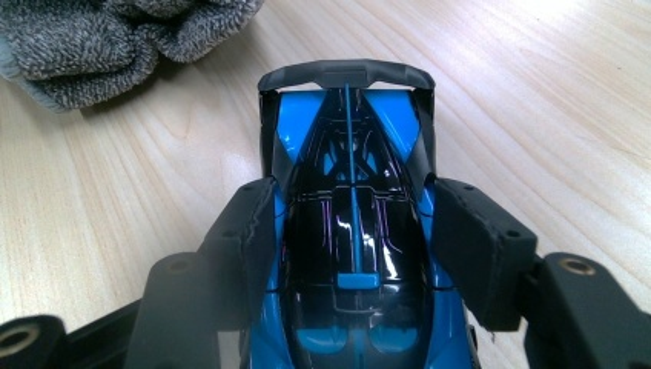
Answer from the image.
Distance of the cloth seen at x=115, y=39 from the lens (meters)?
I'd say 0.152 m.
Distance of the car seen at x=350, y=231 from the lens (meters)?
I'd say 0.089 m.
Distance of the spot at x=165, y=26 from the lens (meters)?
I'd say 0.163 m.
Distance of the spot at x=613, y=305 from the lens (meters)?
I'd say 0.053 m.
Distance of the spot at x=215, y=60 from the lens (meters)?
I'd say 0.184 m.
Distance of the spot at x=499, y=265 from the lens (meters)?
I'd say 0.066 m.
